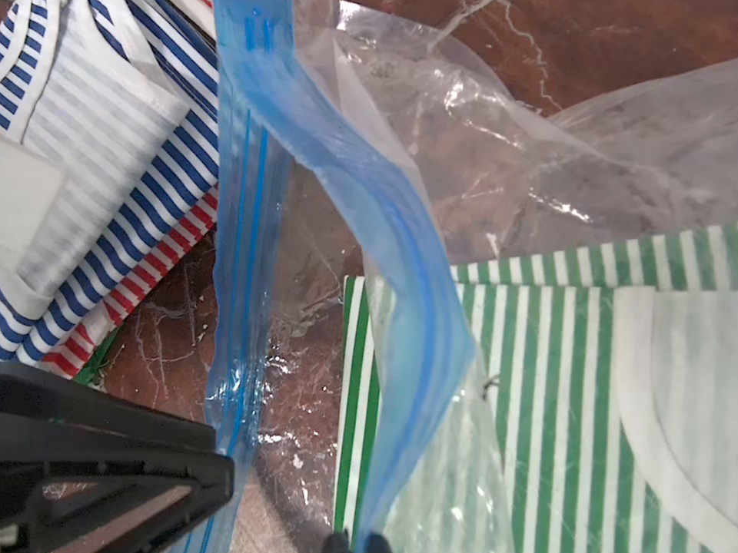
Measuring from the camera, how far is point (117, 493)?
0.592 feet

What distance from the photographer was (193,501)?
0.584 ft

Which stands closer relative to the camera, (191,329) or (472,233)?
(472,233)

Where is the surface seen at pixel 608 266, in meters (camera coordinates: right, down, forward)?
(0.103, -0.004, 0.228)

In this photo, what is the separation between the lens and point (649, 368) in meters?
0.212

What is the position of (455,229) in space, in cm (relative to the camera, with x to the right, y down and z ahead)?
(4.2, -2.2, 25.6)

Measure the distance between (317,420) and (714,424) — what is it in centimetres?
16.7

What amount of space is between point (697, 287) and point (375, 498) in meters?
0.176

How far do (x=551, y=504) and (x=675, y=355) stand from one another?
0.244 ft

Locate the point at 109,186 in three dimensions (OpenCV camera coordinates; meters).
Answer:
(-0.131, -0.043, 0.256)

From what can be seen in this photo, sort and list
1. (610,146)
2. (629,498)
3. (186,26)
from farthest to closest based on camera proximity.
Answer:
1. (186,26)
2. (610,146)
3. (629,498)

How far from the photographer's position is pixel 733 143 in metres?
0.223

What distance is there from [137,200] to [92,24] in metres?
0.101

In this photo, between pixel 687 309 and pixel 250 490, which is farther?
pixel 250 490

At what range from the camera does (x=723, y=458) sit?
0.200 meters

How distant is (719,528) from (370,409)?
0.139 meters

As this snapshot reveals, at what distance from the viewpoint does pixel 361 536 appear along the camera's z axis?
0.102 meters

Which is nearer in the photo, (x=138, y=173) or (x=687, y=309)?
(x=687, y=309)

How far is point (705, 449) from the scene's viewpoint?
0.661 ft

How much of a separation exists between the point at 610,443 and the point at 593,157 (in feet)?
0.385

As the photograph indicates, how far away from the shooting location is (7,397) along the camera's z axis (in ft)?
0.511

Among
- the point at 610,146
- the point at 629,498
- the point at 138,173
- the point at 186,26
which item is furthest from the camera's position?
the point at 186,26

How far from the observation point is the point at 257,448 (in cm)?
26.6
